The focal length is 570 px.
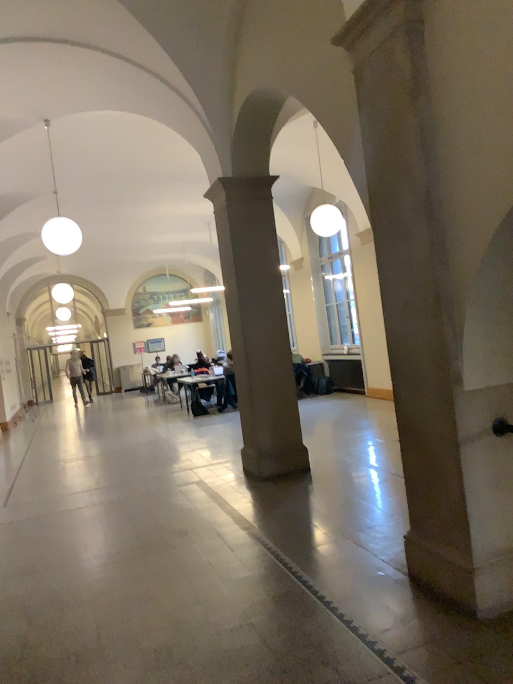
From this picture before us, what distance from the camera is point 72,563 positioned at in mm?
4246

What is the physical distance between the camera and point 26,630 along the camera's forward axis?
10.8 feet

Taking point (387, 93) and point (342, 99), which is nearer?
point (387, 93)

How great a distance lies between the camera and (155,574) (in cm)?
385

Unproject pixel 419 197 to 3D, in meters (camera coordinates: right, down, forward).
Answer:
(0.86, -0.71, 2.96)

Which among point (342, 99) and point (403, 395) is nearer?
point (403, 395)

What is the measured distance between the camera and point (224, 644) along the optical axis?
2877 millimetres

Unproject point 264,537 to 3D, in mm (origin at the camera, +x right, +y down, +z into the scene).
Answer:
(69, 1513, 4234)

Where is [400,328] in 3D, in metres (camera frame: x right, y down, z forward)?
(0.82, -0.03, 3.20)

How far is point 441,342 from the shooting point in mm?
2959

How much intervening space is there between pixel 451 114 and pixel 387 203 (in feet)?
1.96

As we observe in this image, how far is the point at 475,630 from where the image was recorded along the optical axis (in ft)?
9.07

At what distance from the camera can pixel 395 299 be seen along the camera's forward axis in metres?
3.22

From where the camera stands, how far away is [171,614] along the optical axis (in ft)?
10.7

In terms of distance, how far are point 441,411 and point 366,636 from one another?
1192 millimetres

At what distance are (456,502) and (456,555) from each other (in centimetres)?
27

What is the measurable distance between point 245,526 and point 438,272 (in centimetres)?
265

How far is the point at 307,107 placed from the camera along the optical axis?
4234 millimetres

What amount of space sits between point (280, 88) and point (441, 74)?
2.14 m

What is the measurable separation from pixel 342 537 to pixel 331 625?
1.19 m
